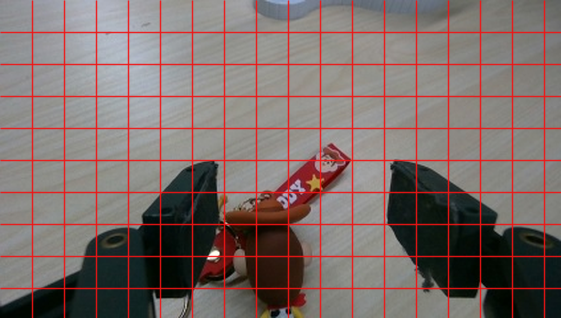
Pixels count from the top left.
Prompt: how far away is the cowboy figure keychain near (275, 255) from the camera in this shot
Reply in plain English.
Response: In camera coordinates, the cowboy figure keychain near (275, 255) has a depth of 122 mm.

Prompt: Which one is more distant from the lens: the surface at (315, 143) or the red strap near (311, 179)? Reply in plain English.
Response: Of the surface at (315, 143) and the red strap near (311, 179), the one sitting further away is the surface at (315, 143).

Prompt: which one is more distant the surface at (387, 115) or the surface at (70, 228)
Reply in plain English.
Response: For the surface at (387, 115) versus the surface at (70, 228), the deeper object is the surface at (387, 115).

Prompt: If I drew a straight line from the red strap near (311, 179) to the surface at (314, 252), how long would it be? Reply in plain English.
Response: The estimated distance from the surface at (314, 252) to the red strap near (311, 179) is 40 mm.

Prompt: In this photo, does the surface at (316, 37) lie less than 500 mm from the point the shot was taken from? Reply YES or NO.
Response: YES

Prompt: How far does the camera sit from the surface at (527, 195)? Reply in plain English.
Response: Looking through the camera, the surface at (527, 195) is about 182 mm away.

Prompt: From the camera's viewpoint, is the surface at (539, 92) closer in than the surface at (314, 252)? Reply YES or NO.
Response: NO

